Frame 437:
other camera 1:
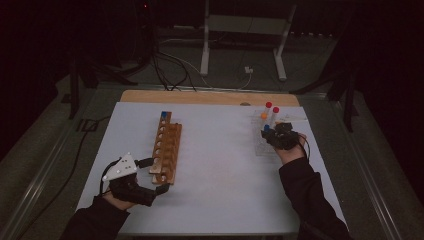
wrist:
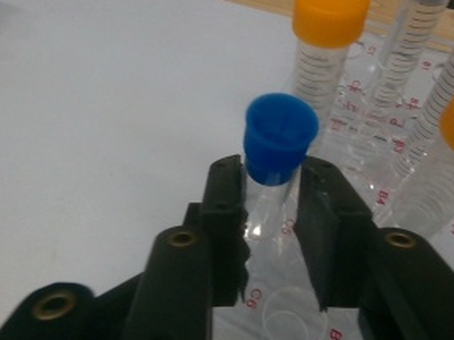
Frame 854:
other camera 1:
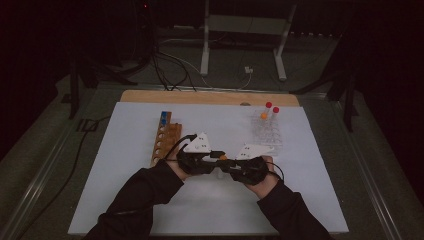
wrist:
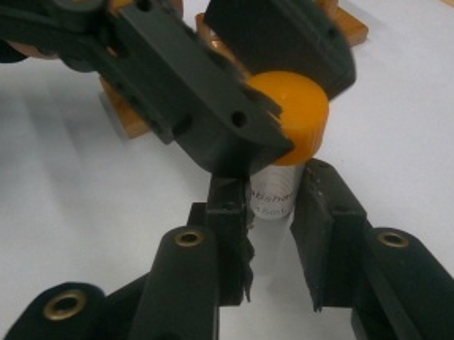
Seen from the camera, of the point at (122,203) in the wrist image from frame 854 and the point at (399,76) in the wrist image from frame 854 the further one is the point at (399,76) in the wrist image from frame 854.
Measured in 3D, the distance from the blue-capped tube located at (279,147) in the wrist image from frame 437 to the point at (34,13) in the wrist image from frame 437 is 0.34 meters.
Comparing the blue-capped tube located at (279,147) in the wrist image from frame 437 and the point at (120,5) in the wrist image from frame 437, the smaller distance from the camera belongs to the blue-capped tube located at (279,147) in the wrist image from frame 437.
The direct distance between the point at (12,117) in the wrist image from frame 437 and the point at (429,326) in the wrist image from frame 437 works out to 0.27 meters.
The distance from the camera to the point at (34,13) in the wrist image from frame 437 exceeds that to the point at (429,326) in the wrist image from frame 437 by 0.27 meters.
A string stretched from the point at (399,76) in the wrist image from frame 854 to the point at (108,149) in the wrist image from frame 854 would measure 0.25 meters.
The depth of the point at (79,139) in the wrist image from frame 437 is 0.23 meters.
